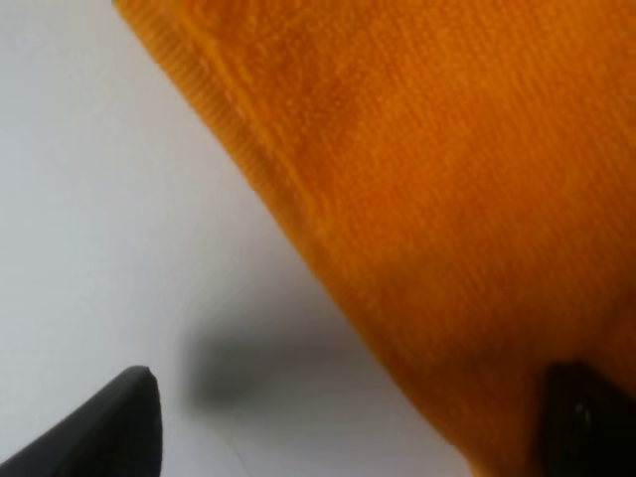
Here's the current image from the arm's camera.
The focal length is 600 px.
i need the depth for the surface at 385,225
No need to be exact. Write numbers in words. One hundred nine millimetres
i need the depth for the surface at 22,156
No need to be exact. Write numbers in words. One hundred twenty millimetres
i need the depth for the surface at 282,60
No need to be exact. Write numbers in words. One hundred six millimetres
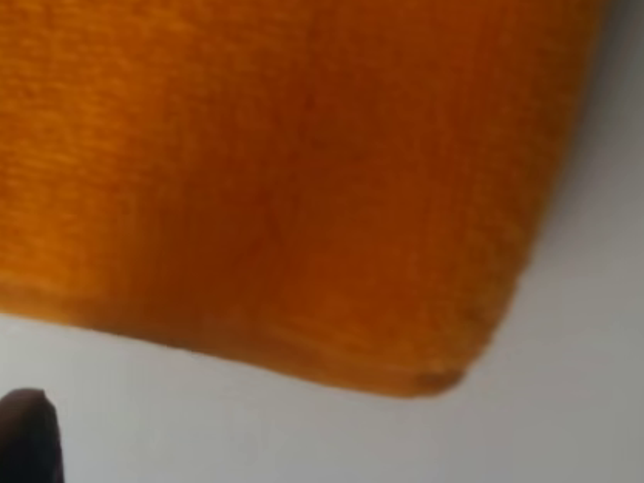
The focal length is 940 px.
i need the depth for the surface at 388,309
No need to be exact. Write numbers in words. One hundred twenty-nine millimetres
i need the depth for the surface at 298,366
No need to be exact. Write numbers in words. One hundred thirty-five millimetres
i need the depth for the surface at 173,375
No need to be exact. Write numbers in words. One hundred fifty-three millimetres
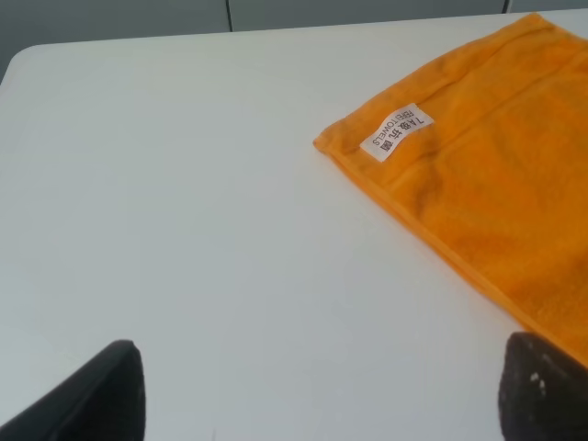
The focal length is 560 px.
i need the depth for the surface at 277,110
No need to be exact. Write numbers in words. Five hundred fourteen millimetres
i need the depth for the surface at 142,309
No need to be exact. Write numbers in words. Three hundred eighty-nine millimetres
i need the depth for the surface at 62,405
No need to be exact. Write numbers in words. Eighty-four millimetres
